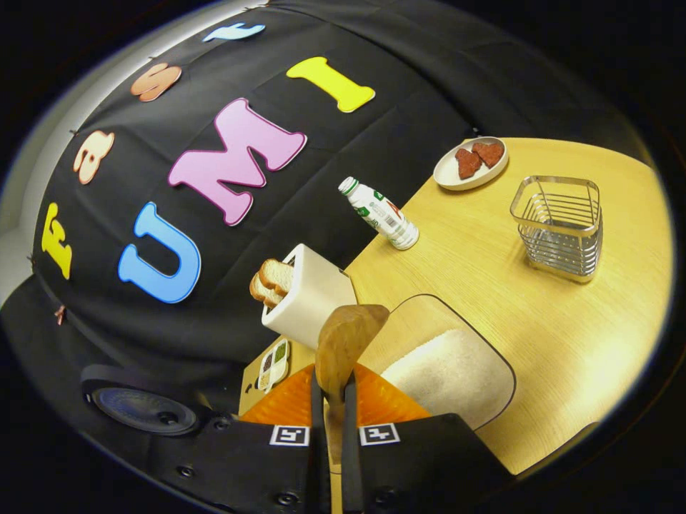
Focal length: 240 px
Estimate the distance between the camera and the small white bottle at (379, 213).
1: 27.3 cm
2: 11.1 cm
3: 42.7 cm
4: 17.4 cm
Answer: 3
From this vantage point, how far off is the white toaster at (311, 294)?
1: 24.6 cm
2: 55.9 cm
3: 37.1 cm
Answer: 3
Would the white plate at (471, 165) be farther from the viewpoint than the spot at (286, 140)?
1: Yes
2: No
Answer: 2
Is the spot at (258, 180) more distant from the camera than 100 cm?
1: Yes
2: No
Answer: 2
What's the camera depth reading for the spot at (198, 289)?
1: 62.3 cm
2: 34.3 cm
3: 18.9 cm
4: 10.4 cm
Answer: 1
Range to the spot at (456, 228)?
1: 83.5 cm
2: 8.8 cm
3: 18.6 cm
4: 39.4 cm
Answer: 4
